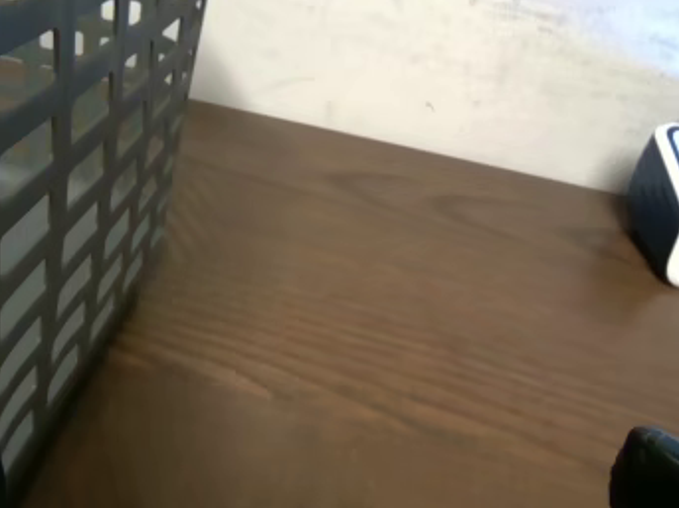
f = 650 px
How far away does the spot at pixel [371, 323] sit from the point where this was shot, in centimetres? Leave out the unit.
39.1
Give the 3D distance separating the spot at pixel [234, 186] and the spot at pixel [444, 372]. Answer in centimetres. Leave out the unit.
22.2
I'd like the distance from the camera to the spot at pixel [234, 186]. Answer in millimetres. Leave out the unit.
494
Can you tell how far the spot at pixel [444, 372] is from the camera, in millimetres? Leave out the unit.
368
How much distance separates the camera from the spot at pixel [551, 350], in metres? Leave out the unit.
0.405
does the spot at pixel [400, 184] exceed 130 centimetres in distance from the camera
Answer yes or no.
no
